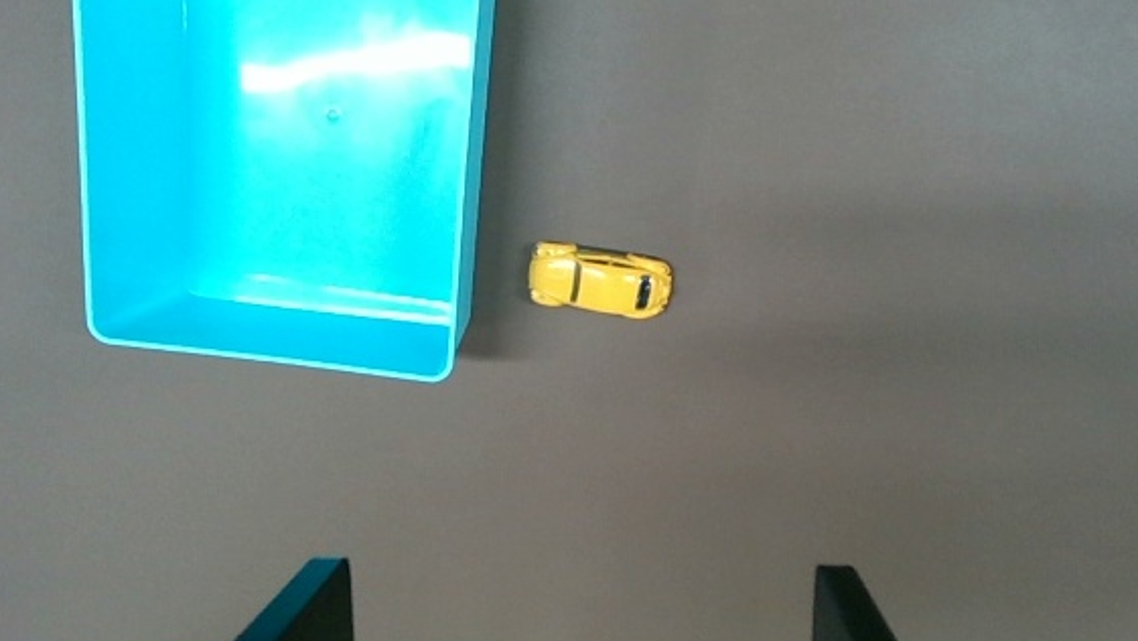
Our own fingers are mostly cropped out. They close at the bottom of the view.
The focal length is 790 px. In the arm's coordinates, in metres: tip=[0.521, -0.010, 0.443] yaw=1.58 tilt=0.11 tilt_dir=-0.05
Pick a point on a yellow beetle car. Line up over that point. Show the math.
Yellow beetle car: pixel (611, 282)
Where the gripper would land: (622, 287)
Offset right in the image: about -0.007 m
Offset up in the image: about 0.004 m
Image right, in the arm's axes = (cos(yaw), sin(yaw)) = (cos(1.58), sin(1.58)) = (-0.009, 1.000)
Image up, in the arm's axes = (-sin(yaw), cos(yaw)) = (-1.000, -0.009)
Move = offset right * image right + offset up * image up = -0.007 * (-0.009, 1.000) + 0.004 * (-1.000, -0.009) = (-0.004, -0.007) m
Goal = tip + move = (0.521, -0.010) + (-0.004, -0.007) = (0.517, -0.017) m
Distance to move = sqrt((-0.004)^2 + (-0.007)^2) = 0.008 m
Lined up to begin with (within 0.02 m)? 0.008 < 0.02, so yes
